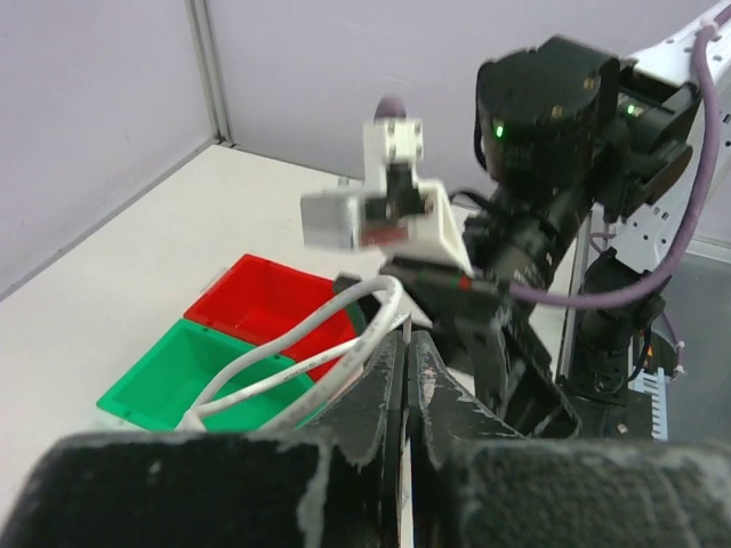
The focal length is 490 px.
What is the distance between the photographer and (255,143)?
104.1 centimetres

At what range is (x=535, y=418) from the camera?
239 millimetres

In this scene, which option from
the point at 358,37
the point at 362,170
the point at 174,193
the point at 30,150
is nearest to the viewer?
the point at 30,150

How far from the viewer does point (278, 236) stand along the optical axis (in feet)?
2.570

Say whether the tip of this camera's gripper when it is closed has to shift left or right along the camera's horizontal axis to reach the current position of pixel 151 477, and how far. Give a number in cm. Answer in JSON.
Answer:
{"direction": "left", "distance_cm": 2.6}

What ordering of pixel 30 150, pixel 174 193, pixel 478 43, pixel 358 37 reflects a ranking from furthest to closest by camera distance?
1. pixel 174 193
2. pixel 358 37
3. pixel 478 43
4. pixel 30 150

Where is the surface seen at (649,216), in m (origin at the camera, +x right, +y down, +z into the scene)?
(0.296, -0.060, 0.487)

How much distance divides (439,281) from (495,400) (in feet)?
0.195

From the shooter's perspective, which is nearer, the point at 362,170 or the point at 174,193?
the point at 174,193

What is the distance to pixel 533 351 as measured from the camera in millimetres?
216

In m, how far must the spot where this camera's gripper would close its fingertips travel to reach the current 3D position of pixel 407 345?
0.024

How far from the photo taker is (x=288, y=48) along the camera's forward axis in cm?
87.5

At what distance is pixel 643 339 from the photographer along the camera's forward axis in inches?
24.78

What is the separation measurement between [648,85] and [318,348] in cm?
45.4

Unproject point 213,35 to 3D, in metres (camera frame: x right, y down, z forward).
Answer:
(-0.271, -0.427, 0.913)

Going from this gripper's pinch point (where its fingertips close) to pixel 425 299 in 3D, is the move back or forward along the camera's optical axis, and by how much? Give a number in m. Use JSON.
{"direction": "forward", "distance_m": 0.085}

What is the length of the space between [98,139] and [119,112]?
57 millimetres

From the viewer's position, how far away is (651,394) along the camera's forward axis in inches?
22.45

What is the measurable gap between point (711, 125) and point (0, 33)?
0.749 m

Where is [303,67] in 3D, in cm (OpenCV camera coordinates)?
(-10.8, -36.5, 88.8)

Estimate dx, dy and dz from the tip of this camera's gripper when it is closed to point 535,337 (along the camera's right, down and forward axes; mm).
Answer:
(64, 9, 67)

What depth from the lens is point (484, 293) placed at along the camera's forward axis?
20.8 cm

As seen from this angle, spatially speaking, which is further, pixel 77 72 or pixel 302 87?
pixel 302 87

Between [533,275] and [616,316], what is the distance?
0.364 m

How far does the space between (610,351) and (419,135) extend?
0.512 metres

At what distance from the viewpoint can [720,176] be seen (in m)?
0.439

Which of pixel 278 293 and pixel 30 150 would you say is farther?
pixel 30 150
